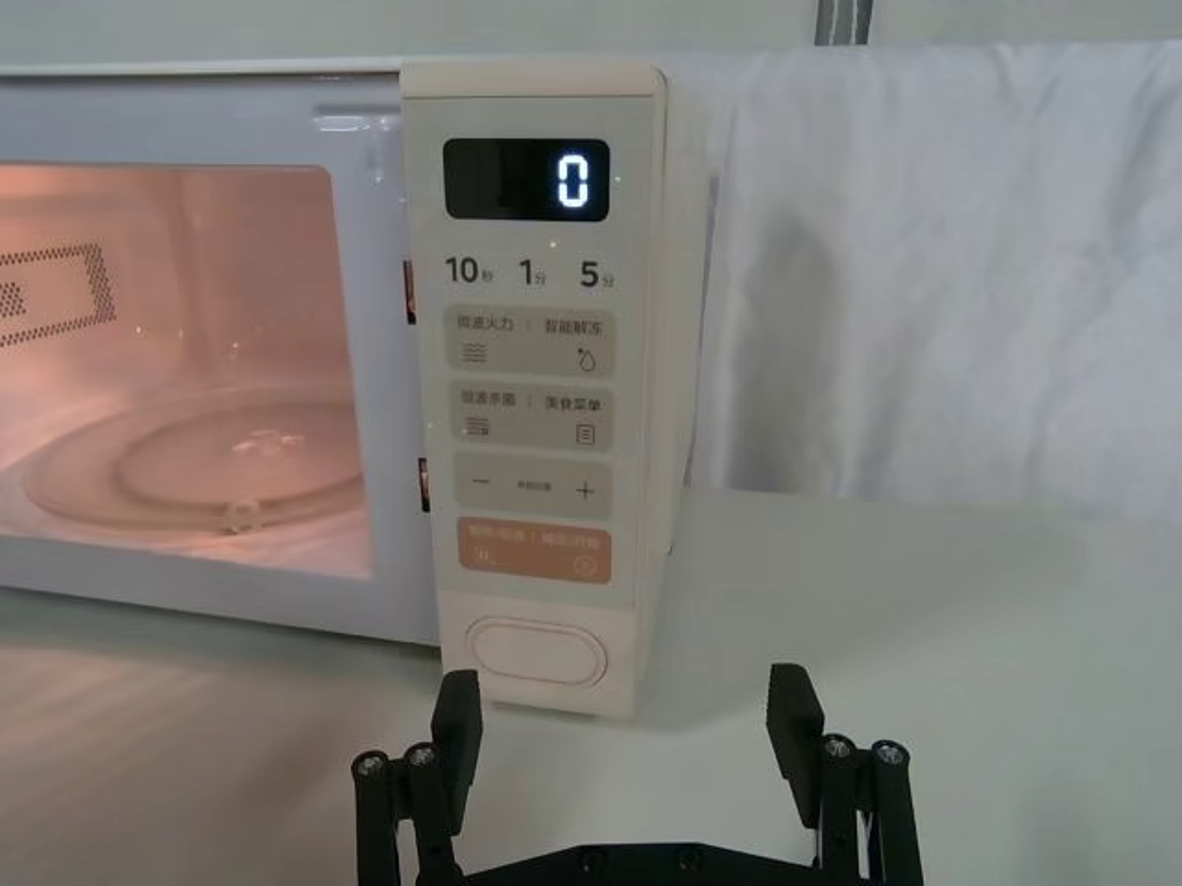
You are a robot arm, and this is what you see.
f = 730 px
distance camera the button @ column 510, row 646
292 millimeters.
